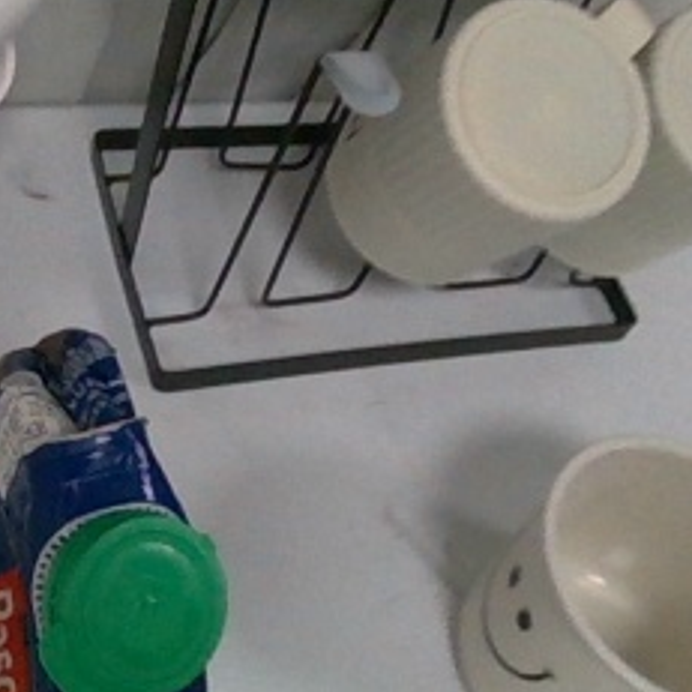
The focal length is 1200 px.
Pick the nearer of the cup at column 648, row 618 and the small white mug at column 513, row 133. Answer: The small white mug
Along its longest axis, how long is the small white mug at column 513, row 133? Answer: 4.6 in
how far between the cup at column 648, row 618 and the small white mug at column 513, row 133 Answer: 7.7 in
Ignore everything else; how wide is the small white mug at column 513, row 133? Answer: 2.7 in
